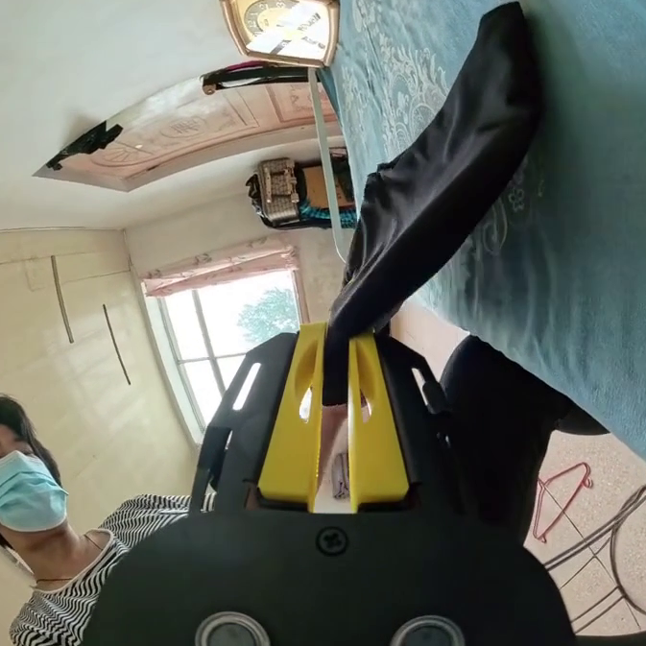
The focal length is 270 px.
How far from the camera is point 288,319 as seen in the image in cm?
421.3

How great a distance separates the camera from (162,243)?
3.679 m

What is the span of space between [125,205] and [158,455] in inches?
149.15

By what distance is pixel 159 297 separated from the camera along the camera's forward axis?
12.623ft

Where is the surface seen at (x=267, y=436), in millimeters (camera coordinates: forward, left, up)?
(71, 16, -32)

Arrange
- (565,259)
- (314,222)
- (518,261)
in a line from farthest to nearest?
(314,222), (518,261), (565,259)

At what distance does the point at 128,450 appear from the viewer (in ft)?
10.209

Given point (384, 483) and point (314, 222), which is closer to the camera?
point (384, 483)

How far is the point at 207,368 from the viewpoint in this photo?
4.607 meters

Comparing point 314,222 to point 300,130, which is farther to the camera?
point 314,222

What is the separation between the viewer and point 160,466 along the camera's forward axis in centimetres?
368.5

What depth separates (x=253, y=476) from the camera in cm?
6.1

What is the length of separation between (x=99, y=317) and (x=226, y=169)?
2693 millimetres

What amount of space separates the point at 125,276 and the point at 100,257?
0.581 metres

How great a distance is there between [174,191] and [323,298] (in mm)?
2453

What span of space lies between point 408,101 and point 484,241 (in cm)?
33.7

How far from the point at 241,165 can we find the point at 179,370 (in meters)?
3.764

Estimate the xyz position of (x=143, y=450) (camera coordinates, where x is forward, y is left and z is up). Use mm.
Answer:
(3421, 2845, -1952)

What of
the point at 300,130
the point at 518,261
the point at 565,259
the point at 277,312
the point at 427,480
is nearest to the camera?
the point at 427,480

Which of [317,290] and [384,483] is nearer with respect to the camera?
[384,483]

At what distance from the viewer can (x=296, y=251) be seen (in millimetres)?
3654

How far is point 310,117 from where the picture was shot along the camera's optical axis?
6.176 feet

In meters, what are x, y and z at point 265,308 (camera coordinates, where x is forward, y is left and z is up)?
(4.171, 0.900, 0.227)
